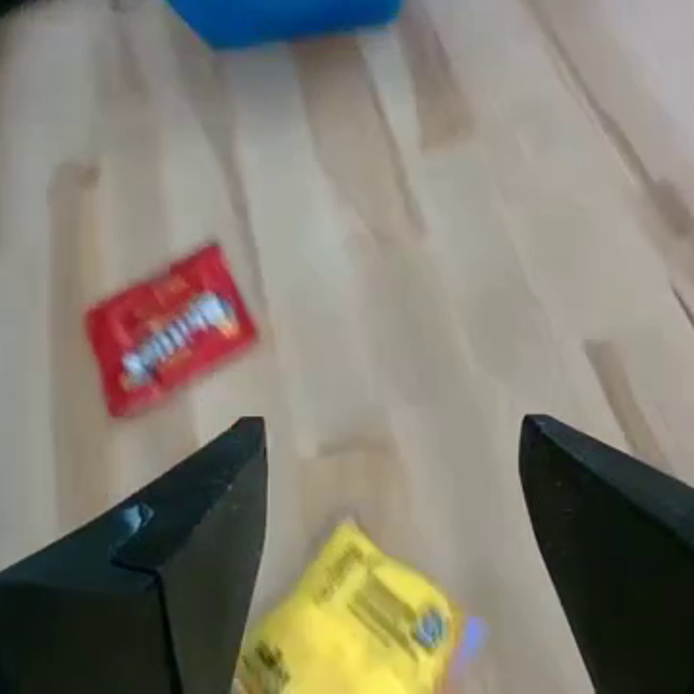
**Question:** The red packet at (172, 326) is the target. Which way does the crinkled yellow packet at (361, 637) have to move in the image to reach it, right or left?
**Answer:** left

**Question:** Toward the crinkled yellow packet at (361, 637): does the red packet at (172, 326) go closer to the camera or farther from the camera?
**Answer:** closer

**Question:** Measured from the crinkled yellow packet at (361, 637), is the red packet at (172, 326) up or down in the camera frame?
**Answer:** up

